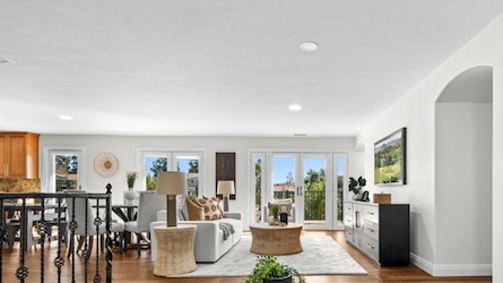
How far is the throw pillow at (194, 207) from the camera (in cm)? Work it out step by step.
Endpoints: (192, 197), (192, 220)
True size ≈ 34.9 cm
Size in the image = 220 - 197 = 23 px
Focal length ≈ 340 px
Distance from the camera = focal length · true size / size in the image = 340 · 34.9 / 23 = 515.9 cm
